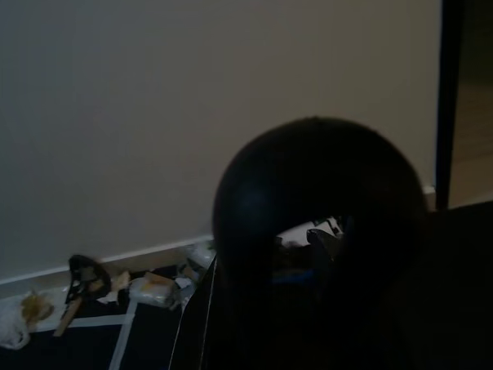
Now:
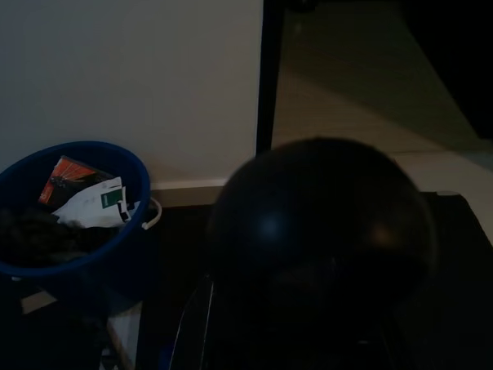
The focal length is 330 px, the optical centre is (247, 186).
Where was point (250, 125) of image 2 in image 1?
[428, 130]
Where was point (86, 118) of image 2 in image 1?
hidden
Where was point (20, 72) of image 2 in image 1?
[236, 128]
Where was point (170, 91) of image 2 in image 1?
[351, 116]
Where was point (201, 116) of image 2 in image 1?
[379, 132]
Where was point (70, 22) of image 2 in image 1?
[274, 79]
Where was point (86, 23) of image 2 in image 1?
[286, 76]
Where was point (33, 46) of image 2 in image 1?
[247, 105]
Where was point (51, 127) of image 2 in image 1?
hidden
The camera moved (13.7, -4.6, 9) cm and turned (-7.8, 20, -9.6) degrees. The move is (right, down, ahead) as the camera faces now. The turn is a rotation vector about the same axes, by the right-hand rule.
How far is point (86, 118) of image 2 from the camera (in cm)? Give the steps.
In image 1: hidden, so can't triangulate
Depth ≈ 60.0 cm
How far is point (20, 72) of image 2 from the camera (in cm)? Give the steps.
In image 1: (236, 128)
Lens distortion: small
Corrected for the turn = (236, 128) rotated by (7.8, -20, 9.6) degrees = (128, 62)
Parallax in x = 128 - 20 = 108 px
Pixels from centre = 128 - 247 = -119 px
Depth = (focal length · move right - pixels from centre · move ahead) / parallax = (330 · 13.7 - (-119) · 9) / 108 = (4521 - (-1071)) / 108 = 5592 / 108 = 51.8 cm
